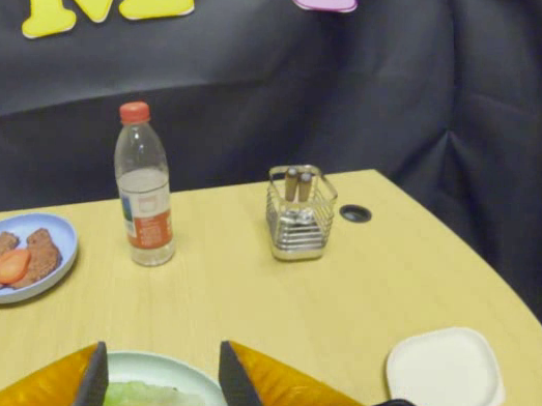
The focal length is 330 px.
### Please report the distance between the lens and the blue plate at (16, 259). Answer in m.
Around 0.354 metres.

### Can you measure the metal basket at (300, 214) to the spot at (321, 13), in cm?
Around 55.2 centimetres.

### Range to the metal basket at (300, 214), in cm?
Around 42.1 centimetres.

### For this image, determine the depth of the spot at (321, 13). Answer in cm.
Around 63.7 centimetres.

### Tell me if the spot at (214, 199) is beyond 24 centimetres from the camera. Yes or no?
Yes.

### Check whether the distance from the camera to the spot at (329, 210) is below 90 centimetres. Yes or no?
Yes.

